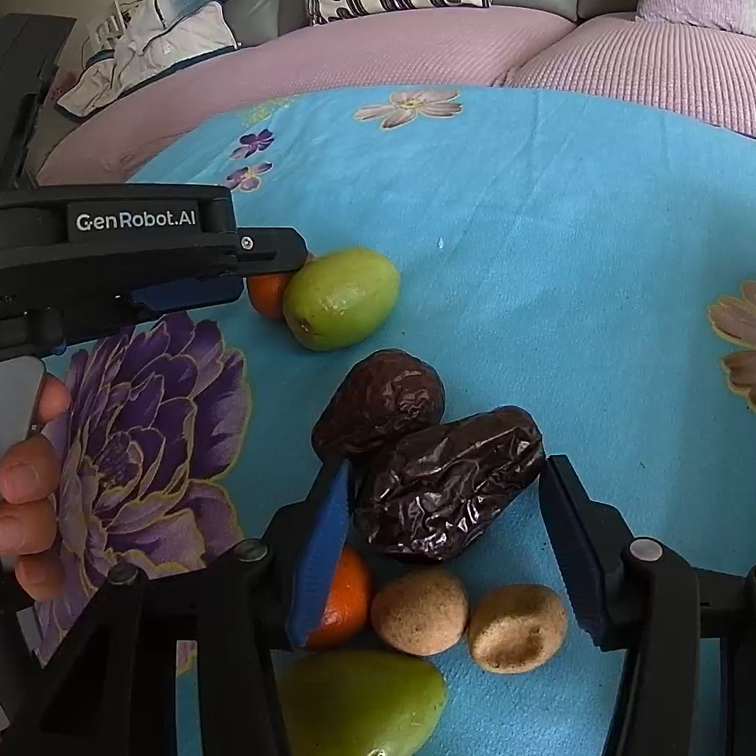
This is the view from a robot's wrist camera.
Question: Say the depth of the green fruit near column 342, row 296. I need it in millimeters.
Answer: 166 mm

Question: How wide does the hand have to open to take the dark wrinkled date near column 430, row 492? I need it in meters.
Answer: 0.032 m

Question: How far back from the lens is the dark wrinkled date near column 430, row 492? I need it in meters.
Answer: 0.107 m

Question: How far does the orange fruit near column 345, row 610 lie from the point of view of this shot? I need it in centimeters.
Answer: 9.7 cm

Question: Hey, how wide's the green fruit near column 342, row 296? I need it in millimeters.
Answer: 49 mm

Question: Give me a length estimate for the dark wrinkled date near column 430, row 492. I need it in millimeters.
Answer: 54 mm

